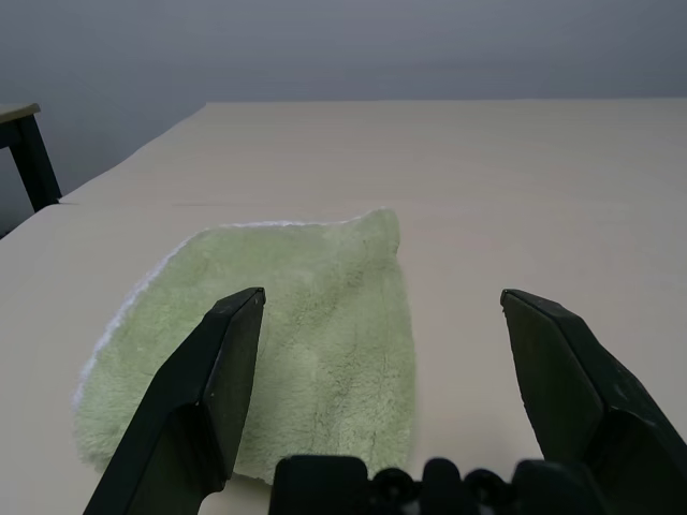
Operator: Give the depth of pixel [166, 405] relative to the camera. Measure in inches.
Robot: roughly 2.8 inches
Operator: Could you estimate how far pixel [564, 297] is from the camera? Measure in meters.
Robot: roughly 0.249 meters
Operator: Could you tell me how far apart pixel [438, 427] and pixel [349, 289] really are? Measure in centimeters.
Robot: roughly 7.0 centimeters
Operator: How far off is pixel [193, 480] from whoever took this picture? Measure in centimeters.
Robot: roughly 7.7 centimeters
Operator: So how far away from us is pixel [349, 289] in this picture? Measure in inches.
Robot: roughly 7.7 inches
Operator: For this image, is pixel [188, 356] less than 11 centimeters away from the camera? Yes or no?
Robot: yes
